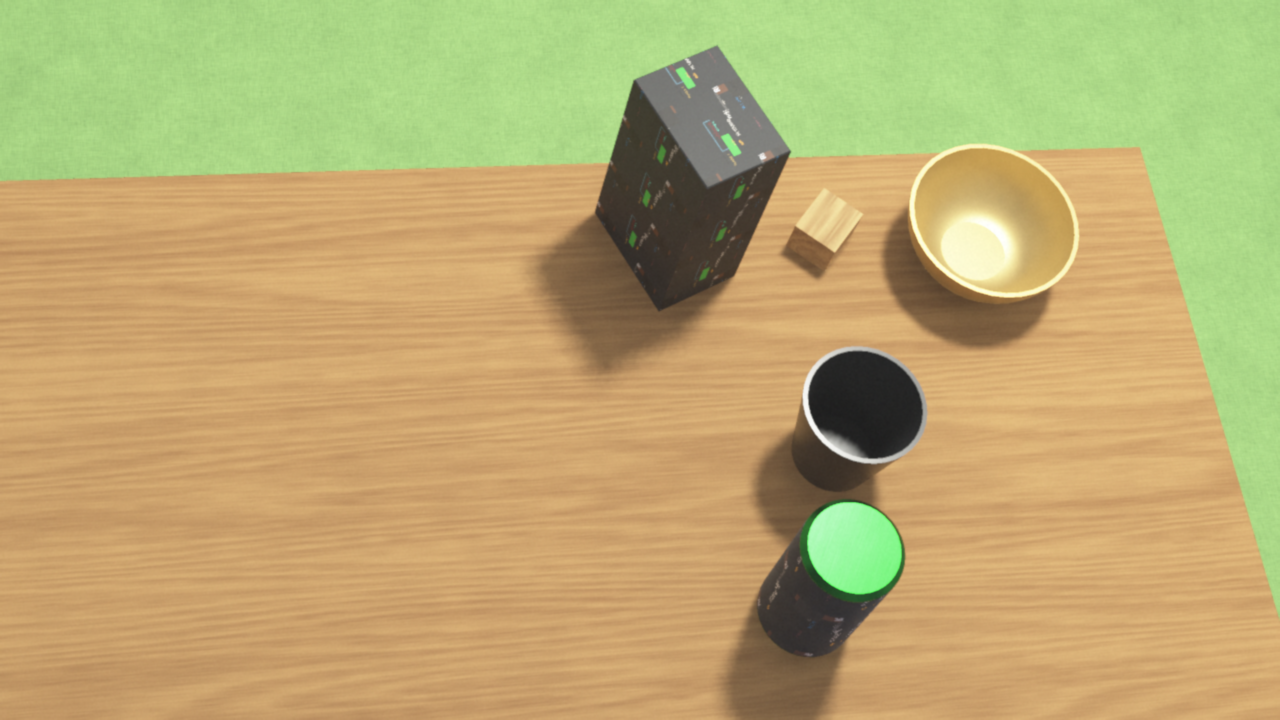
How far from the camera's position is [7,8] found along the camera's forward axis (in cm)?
222.2

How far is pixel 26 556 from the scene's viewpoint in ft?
3.744

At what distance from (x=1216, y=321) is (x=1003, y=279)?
3.547 ft

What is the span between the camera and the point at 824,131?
2.350m

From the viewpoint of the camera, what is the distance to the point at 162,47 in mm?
2236

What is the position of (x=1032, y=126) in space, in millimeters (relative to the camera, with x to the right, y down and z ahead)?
(516, -307, 2411)

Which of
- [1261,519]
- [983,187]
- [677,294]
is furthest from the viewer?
[1261,519]

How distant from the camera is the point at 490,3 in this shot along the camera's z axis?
7.703ft

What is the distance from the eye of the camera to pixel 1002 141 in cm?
239.2

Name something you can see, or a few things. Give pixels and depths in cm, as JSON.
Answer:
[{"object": "bowl", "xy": [991, 224], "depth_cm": 136.9}, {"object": "cup", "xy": [856, 417], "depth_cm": 127.1}]

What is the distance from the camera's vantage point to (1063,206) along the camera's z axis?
1337 millimetres

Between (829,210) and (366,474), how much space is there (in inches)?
15.10

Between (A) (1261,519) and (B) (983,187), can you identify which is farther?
(A) (1261,519)

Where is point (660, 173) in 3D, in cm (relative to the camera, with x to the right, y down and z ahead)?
(1.3, -12.1, 119.4)

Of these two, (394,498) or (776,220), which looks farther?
(776,220)

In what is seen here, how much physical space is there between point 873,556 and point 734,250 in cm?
26.5

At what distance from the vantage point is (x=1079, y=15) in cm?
250.8

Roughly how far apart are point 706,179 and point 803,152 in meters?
1.205
